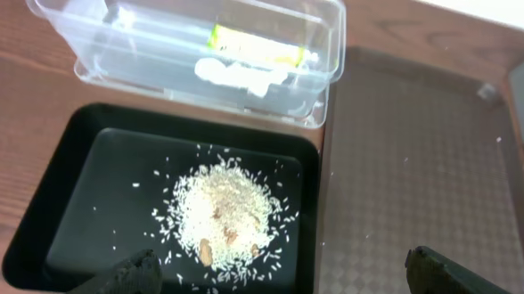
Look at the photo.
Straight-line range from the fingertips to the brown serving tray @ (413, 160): 36.0 centimetres.
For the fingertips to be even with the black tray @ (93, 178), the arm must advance 20.2 centimetres.
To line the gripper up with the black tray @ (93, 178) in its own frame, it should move 20.7 centimetres left and 8.3 centimetres down.
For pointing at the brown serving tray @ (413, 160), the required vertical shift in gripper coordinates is down.
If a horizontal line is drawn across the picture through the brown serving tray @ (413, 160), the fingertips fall below it.
